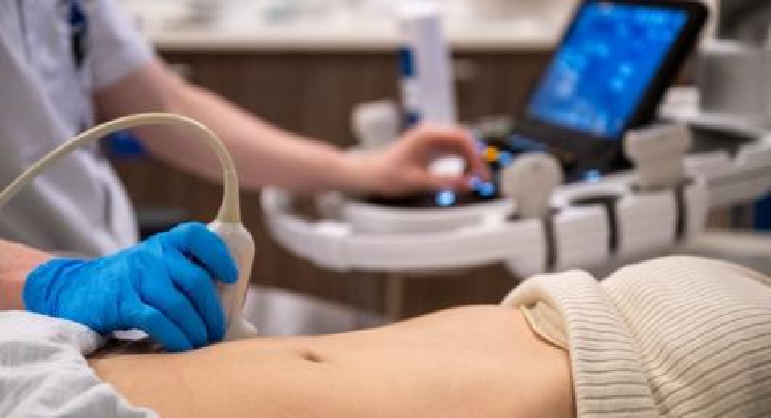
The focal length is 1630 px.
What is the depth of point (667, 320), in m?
1.300
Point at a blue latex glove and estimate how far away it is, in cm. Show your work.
Location: (143, 288)
Opposite edges: (24, 295), (236, 278)
Size in the image = sqrt((236 - 24)**2 + (295 - 278)**2) = 213 px
Physical size ~ 17.0 cm
Depth = focal length * physical size / size in the image = 1630 * 17.0 / 213 = 130.1 cm
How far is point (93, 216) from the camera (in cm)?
180.3
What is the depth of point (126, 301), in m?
1.292
